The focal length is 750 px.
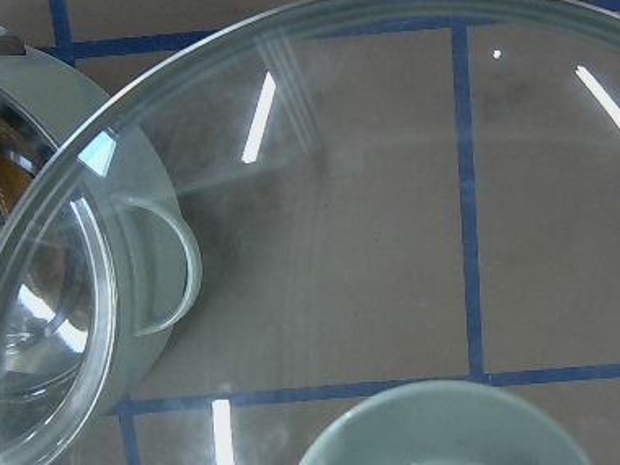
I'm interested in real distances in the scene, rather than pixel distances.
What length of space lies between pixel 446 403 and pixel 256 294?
1.122 feet

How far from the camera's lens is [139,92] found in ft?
0.618

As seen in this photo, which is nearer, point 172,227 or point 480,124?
point 172,227

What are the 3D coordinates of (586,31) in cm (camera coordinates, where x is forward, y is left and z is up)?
(18.7, -7.0, 5.1)

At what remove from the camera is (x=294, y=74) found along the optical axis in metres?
0.205

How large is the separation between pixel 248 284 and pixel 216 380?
70mm

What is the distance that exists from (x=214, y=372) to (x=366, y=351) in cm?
10.1

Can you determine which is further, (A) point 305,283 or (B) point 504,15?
(A) point 305,283

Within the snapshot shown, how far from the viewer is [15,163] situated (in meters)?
0.440

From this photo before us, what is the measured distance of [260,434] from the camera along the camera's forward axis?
0.475m

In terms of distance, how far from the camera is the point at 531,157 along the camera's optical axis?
1.530 ft

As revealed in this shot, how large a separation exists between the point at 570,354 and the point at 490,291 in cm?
7.1

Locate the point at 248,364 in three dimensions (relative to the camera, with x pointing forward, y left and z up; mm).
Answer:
(505, 40, -88)

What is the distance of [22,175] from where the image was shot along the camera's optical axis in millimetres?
444

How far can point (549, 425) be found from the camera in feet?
0.513

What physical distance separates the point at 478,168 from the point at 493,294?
85mm

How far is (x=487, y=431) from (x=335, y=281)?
0.344 meters

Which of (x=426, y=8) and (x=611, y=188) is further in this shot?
(x=611, y=188)

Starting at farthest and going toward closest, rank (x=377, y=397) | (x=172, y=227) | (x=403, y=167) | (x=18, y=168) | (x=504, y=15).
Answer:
(x=403, y=167), (x=18, y=168), (x=172, y=227), (x=504, y=15), (x=377, y=397)

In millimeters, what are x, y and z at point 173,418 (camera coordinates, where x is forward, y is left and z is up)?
(491, 86, -119)

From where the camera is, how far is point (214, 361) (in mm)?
505

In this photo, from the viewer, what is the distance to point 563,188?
47.2 centimetres

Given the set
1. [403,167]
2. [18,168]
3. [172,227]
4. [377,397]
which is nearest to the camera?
[377,397]
